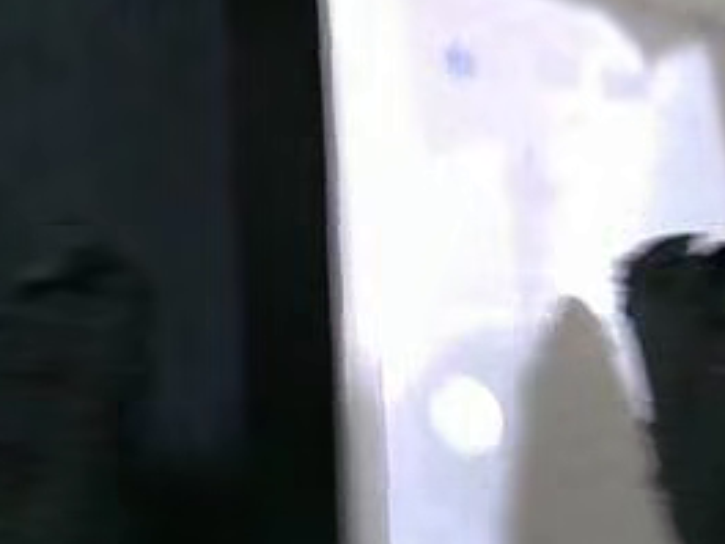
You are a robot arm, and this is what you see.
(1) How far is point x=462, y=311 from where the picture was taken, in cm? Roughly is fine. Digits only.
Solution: 13
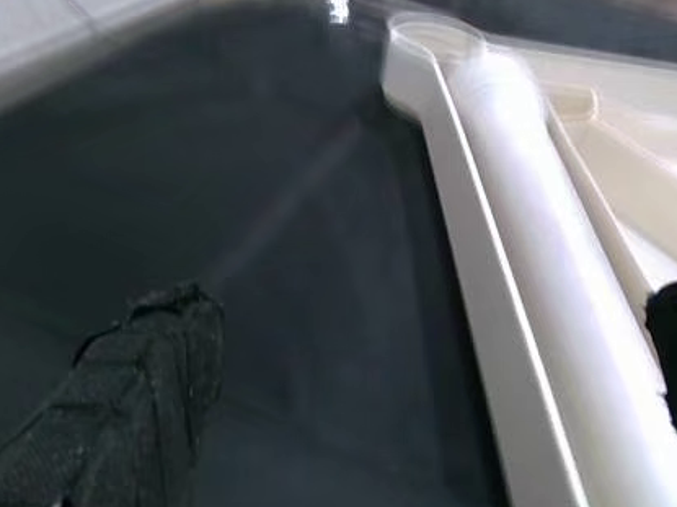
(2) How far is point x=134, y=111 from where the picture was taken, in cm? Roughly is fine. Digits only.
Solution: 32
